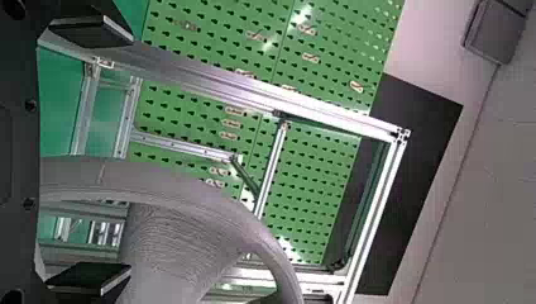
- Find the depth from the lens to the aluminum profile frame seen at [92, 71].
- 535 mm.
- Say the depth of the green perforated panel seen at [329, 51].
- 1155 mm.
